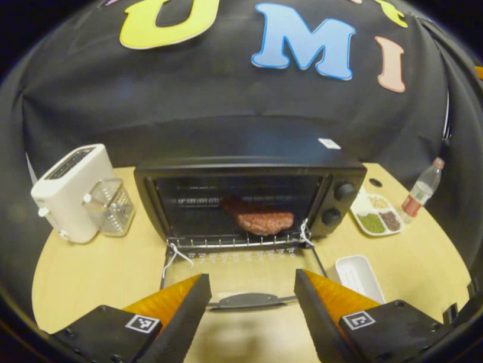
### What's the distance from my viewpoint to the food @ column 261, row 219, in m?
~0.298 m.

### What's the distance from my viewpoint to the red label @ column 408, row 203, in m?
~0.375 m.

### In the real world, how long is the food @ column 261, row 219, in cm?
~11.2 cm.

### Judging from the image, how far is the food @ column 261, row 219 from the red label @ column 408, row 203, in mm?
~422 mm.

